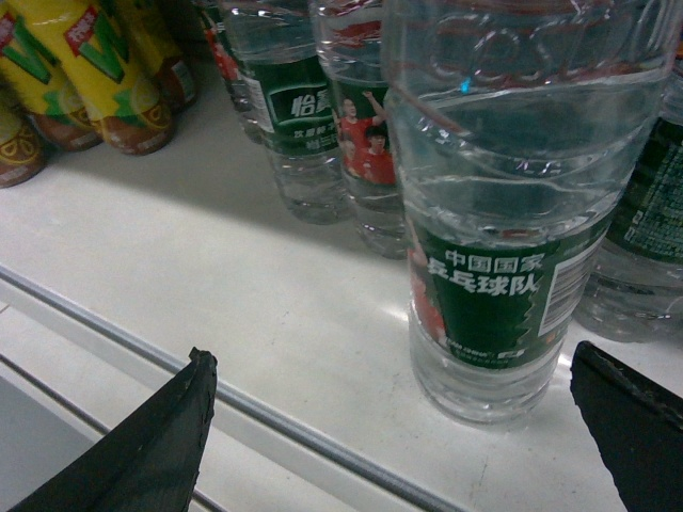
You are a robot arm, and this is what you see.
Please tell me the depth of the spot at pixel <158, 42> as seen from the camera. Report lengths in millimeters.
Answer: Looks like 386 mm.
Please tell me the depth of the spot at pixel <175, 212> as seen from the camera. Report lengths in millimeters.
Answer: Looks like 334 mm.
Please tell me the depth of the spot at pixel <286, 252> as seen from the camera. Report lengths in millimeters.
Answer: Looks like 288 mm.
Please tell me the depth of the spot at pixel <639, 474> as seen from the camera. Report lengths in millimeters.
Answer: Looks like 80 mm.
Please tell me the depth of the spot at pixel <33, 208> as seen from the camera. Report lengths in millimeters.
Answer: Looks like 366 mm.
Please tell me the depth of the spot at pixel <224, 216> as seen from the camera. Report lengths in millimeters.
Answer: Looks like 324 mm.
